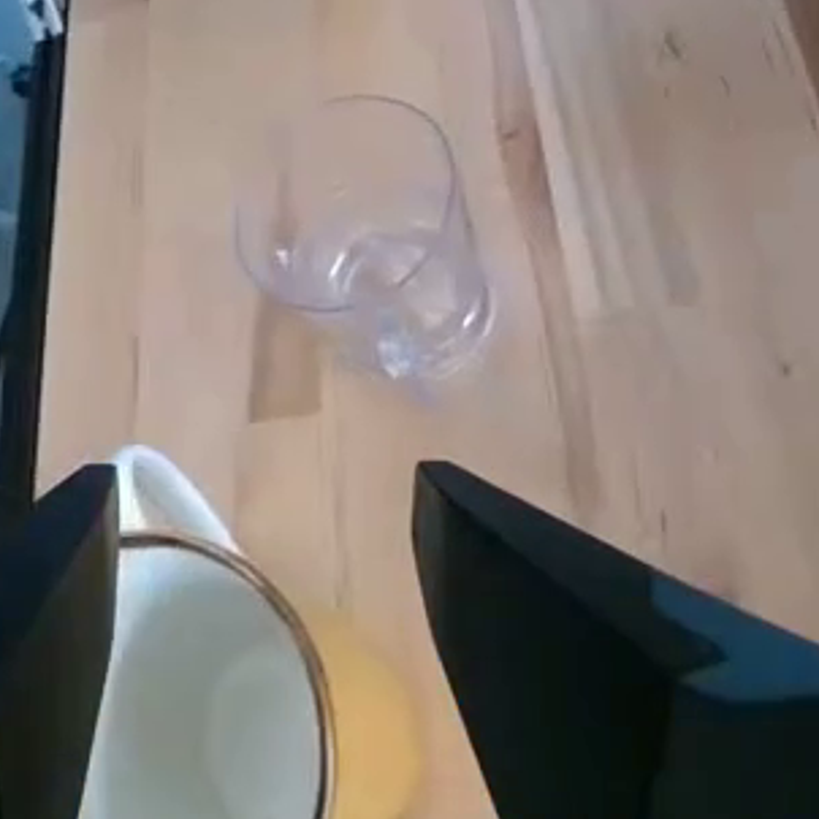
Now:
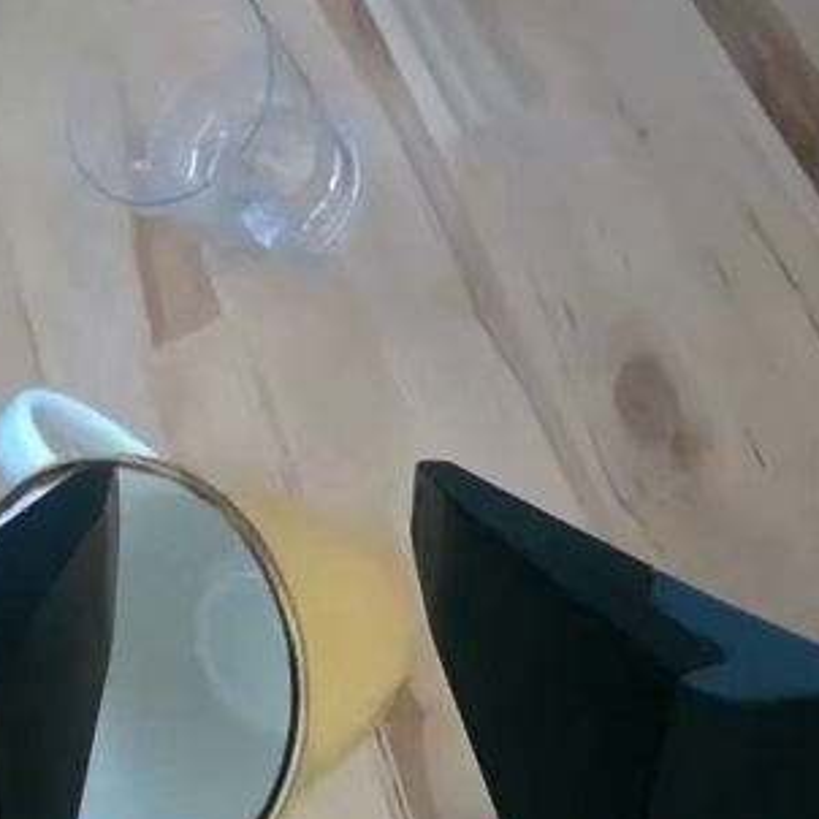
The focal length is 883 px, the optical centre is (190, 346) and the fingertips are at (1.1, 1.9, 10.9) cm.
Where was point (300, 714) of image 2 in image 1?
[323, 818]
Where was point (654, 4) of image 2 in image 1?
out of view
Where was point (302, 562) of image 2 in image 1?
[346, 680]
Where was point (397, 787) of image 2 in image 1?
out of view
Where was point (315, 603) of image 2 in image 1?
[351, 720]
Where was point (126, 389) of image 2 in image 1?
[210, 453]
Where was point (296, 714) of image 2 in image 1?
[320, 817]
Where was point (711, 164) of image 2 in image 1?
out of view
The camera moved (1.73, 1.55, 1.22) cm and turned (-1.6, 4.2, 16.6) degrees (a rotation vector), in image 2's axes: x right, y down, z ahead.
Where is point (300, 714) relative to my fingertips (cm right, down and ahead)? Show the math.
In image 1: (323, 818)
Lens distortion: small
Corrected for the turn = (323, 818) rotated by (1.6, -4.2, -16.6) degrees = (379, 734)
Parallax in x = 379 - 300 = 79 px
Pixels from centre = 379 - 190 = 189 px
Depth = (focal length * move right - pixels from centre * move ahead) / parallax = (883 * 1.73 - 189 * 1.22) / 79 = (1527.59 - 230.58) / 79 = 1297.01 / 79 = 16.4 cm
Right of the camera = (x - centre x) * depth / focal length = (300 - 190) * 16.4 / 883 = 2.0 cm
Down from the camera = (y - centre y) * depth / focal length = (714 - 346) * 16.4 / 883 = 6.8 cm
From the fingertips = (right, down, depth) - fingertips = (2.0, 6.8, 16.4) - (1.1, 1.9, 10.9) = (0.9, 4.9, 5.5) cm
Between the fingers? no
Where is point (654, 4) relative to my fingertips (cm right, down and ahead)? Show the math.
In image 1: out of view, so can't triangulate
Depth: about 27.8 cm
Right of the camera: about 14.8 cm
Down from the camera: about -10.9 cm
From the fingertips = (right, down, depth) - fingertips = (14.8, -10.9, 27.8) - (1.1, 1.9, 10.9) = (13.7, -12.8, 16.9) cm
Between the fingers? no
